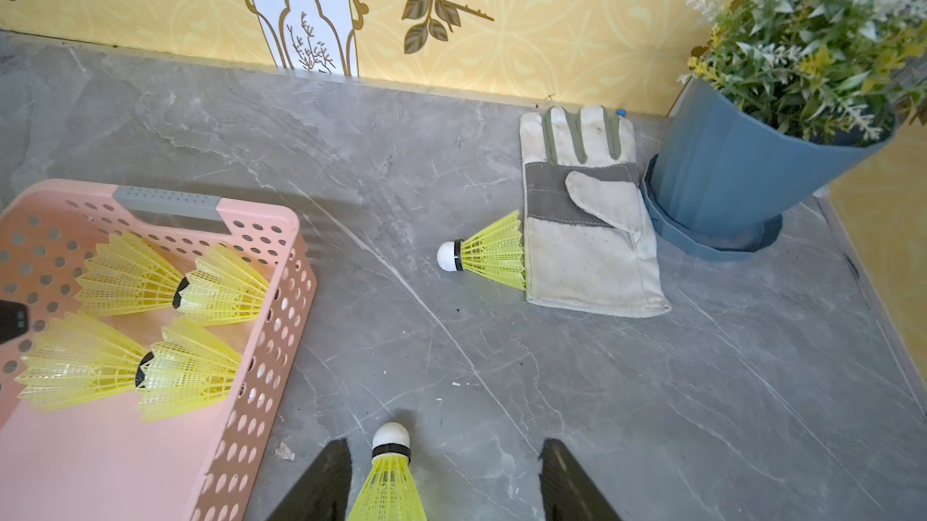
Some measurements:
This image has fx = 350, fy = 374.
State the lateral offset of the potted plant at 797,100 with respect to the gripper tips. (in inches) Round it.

right by 10 inches

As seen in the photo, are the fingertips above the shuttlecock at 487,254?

no

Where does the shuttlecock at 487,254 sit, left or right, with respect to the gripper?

right

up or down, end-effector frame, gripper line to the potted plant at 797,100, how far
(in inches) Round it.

up by 3 inches

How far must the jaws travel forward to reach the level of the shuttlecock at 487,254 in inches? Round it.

about 8 inches

